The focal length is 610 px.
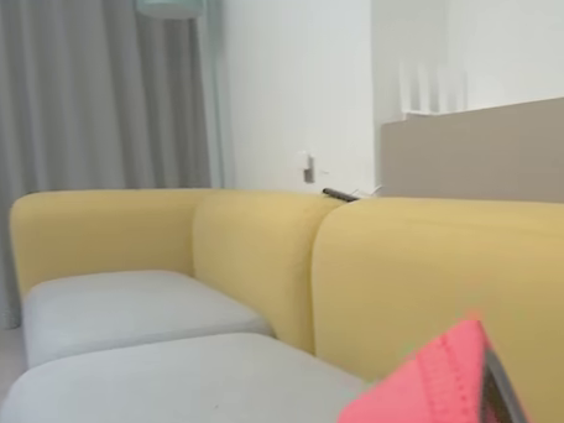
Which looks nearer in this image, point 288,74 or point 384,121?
point 384,121

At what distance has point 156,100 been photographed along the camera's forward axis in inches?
143.64

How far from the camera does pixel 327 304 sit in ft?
4.955

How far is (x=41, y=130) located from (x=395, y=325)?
8.846 ft

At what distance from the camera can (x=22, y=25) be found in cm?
343.5

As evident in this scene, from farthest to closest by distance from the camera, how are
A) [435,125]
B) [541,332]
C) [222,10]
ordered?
[222,10]
[435,125]
[541,332]

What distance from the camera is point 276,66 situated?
262.0 cm

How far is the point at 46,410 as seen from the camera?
1.127 meters

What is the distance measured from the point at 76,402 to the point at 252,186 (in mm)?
1941

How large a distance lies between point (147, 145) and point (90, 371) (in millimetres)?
2458

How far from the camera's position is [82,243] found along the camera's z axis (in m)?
2.722

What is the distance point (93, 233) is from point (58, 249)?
14.5 cm

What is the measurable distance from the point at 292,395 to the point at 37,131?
2.751m

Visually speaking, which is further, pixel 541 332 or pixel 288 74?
pixel 288 74

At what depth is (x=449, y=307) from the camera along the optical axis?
1.013 meters

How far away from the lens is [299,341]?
1668mm

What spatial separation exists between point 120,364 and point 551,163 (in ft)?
3.191

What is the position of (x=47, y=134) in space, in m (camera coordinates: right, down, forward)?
(-1.102, -0.353, 3.471)

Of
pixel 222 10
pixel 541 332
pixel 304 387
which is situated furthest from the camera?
pixel 222 10

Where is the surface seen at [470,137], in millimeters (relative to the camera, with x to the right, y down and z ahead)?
(454, -187, 1468)

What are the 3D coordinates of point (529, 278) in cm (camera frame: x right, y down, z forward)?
(35.5, 9.2, 83.0)

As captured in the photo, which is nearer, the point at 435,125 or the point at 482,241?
the point at 482,241

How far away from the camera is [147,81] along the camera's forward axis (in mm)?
3629
